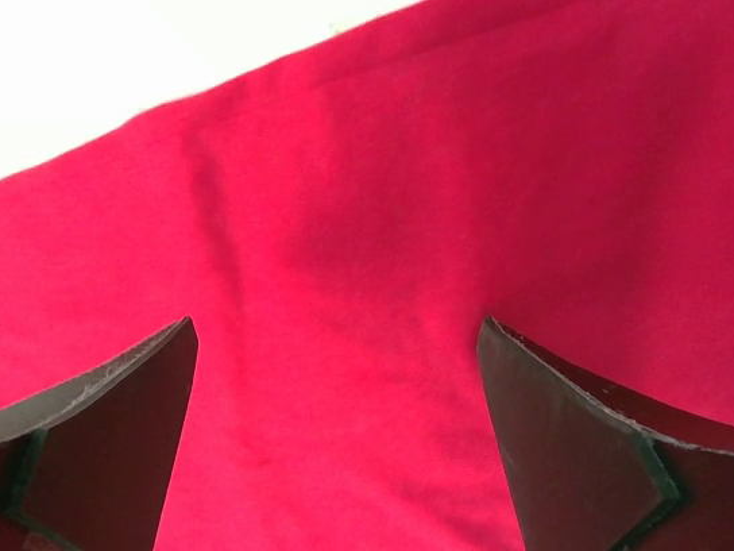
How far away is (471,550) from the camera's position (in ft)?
0.599

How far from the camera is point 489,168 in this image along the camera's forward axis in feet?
0.481

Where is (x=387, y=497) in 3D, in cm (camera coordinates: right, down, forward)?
(0.7, 7.8, 18.8)

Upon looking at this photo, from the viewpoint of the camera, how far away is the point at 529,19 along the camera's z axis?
134mm

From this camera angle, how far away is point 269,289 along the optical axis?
0.180m

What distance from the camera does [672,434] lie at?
74mm

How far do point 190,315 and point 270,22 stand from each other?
106 mm

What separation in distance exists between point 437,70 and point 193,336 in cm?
10.1

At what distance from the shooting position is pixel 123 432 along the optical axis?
0.325ft

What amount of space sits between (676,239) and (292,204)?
10.9 centimetres

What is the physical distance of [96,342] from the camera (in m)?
0.216

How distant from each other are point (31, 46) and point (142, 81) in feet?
0.174

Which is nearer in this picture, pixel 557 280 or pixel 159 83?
pixel 557 280

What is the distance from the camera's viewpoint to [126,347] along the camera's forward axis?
0.212 m

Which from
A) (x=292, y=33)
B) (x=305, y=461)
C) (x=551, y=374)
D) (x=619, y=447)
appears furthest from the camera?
(x=305, y=461)

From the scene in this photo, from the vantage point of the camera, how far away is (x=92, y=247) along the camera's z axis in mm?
202

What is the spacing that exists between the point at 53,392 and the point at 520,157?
123mm

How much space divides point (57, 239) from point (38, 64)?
6.8cm

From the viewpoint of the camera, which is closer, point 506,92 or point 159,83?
point 506,92

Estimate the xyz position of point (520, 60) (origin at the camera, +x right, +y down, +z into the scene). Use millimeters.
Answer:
(40, -56, 136)

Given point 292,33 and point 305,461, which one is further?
point 305,461

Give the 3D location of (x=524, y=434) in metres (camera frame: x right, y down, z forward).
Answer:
(0.034, 0.034, 0.116)

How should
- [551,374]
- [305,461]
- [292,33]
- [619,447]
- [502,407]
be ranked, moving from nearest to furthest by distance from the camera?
[619,447]
[551,374]
[502,407]
[292,33]
[305,461]
